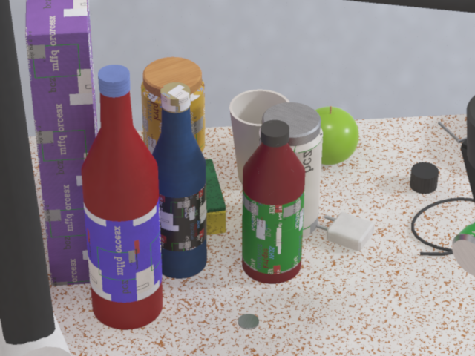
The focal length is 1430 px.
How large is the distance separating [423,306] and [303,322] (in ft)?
0.432

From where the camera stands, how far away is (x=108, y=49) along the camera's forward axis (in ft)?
6.740

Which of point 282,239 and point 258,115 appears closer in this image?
point 282,239

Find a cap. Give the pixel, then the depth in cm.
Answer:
(424, 177), 166.7 cm

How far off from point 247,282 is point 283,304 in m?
0.051

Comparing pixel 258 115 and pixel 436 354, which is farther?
pixel 258 115

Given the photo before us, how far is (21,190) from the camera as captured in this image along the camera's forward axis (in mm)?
1155

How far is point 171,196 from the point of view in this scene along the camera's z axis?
1491mm

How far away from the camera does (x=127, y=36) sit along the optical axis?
2.044 m

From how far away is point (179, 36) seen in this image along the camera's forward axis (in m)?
2.052

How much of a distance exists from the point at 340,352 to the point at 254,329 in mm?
94

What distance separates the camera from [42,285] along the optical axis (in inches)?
48.43

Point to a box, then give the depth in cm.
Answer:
(62, 126), 142.0 cm

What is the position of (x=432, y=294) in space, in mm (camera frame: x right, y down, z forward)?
(211, 126, 1546)

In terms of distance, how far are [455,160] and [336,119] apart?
0.161m

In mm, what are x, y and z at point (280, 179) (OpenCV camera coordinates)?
(44, 2, 1474)

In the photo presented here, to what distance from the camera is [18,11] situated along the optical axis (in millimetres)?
2001

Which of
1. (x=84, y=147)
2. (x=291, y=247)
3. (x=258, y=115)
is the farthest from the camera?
(x=258, y=115)

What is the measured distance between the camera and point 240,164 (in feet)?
5.484
